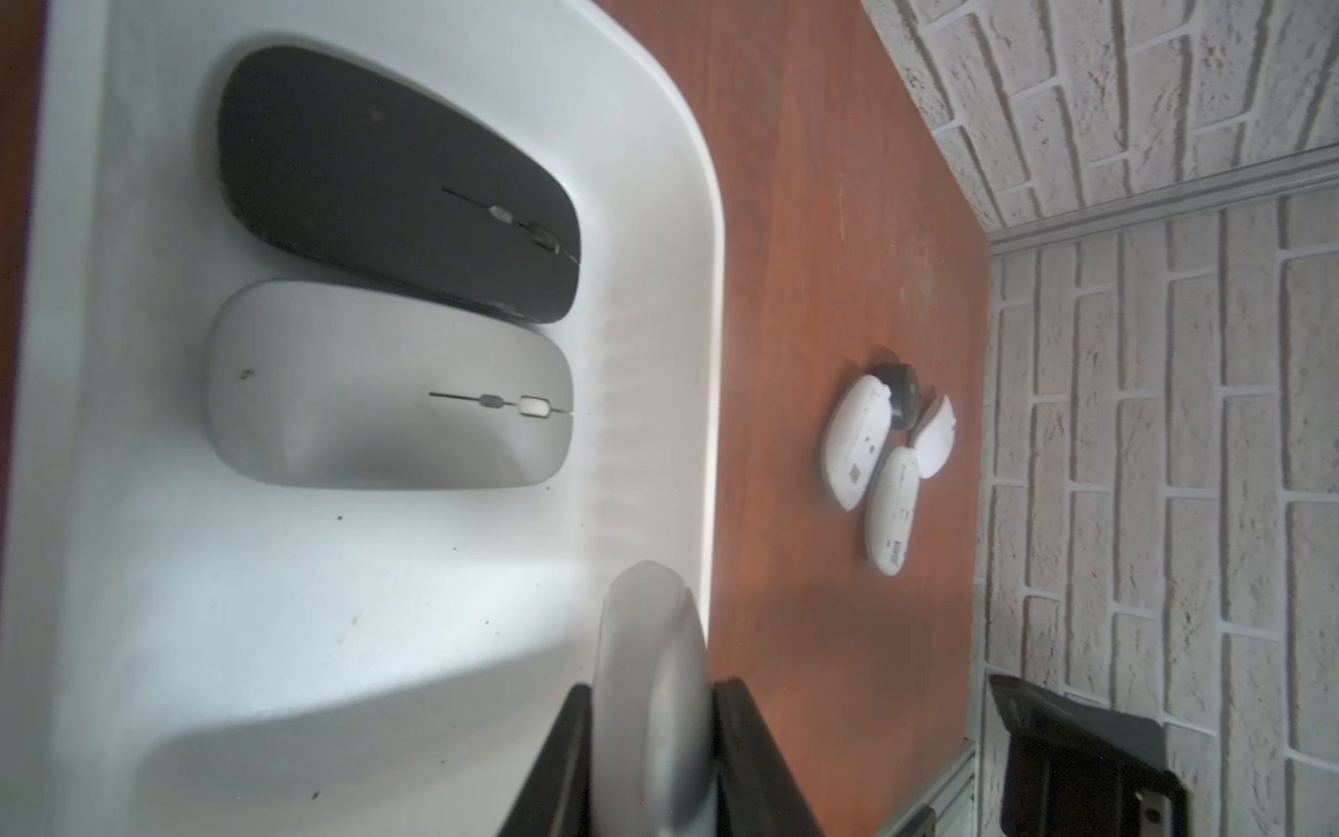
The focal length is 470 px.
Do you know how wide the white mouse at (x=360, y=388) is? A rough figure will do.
5 centimetres
